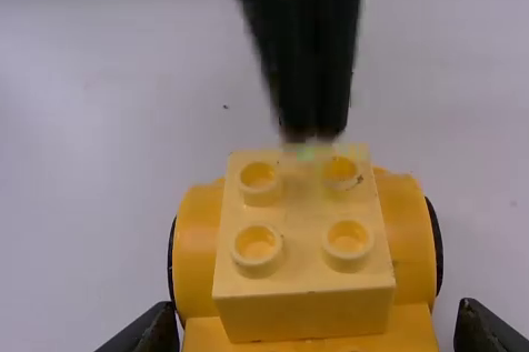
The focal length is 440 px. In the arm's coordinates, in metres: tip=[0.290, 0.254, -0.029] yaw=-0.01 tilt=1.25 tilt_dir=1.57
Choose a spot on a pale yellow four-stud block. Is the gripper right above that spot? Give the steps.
Pale yellow four-stud block: at (305, 314)
Where the gripper would land: (319, 325)
Gap right in the image ≈ -0.002 m
Gap up in the image ≈ -0.006 m (measured parallel to the ground, though from here the point appears above the landing spot)
Image right, in the arm's axes = (cos(yaw), sin(yaw)) = (cos(-0.01), sin(-0.01)) = (1.000, -0.010)
Image up, in the arm's axes = (-sin(yaw), cos(yaw)) = (0.010, 1.000)
Move = gap right × image right + gap up × image up = -0.002 × (1.000, -0.010) + (-0.006) × (0.010, 1.000) = (-0.002, -0.006) m
New position = tip + move = (0.290, 0.254) + (-0.002, -0.006) = (0.288, 0.248) m
Distance to move = √((-0.002)² + (-0.006)²) = 0.006 m
Lined up (within 0.02 m)? 0.006 < 0.02, so yes
